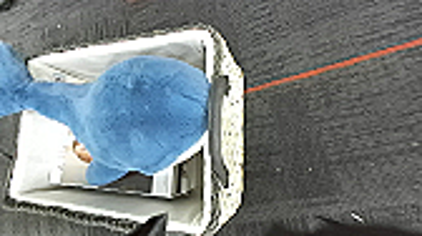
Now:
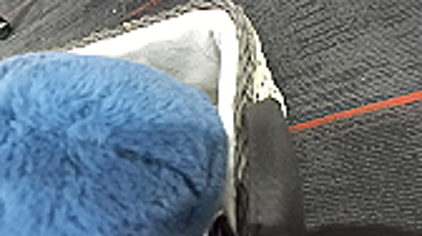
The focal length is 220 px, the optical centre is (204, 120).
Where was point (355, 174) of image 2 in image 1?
[277, 116]
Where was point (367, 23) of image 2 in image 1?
[294, 27]
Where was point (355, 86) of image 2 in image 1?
[283, 66]
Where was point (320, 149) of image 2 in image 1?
[261, 103]
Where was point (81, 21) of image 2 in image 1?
[86, 1]
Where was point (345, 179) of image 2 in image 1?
[272, 119]
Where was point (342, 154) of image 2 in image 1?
[272, 105]
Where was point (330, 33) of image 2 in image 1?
[273, 31]
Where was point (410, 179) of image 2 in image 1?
[303, 117]
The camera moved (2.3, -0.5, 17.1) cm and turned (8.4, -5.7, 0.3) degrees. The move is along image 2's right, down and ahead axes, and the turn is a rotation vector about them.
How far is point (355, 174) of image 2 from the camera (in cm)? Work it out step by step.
Match in image 1: (277, 116)
Lens distortion: small
With the camera's turn undone = (277, 116) rotated by (-8.4, 5.7, -0.3) degrees = (303, 148)
Disparity in x = 303 - 355 = -52 px
Pixels from centre = 303 - 204 = 99 px
Depth = (focal length * move right - pixels from centre * move ahead) / disparity = (220 * 2.3 - 99 * 17.1) / (-52) = (506 - 1692.9) / (-52) = -1186.9 / (-52) = 22.8 cm
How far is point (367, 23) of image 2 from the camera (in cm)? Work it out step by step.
Match in image 1: (294, 27)
Lens distortion: small
With the camera's turn undone = (294, 27) rotated by (-8.4, 5.7, -0.3) degrees = (315, 59)
Disparity in x = 315 - 367 = -52 px
Pixels from centre = 315 - 204 = 111 px
Depth = (focal length * move right - pixels from centre * move ahead) / disparity = (220 * 2.3 - 111 * 17.1) / (-52) = (506 - 1898.1) / (-52) = -1392.1 / (-52) = 26.8 cm
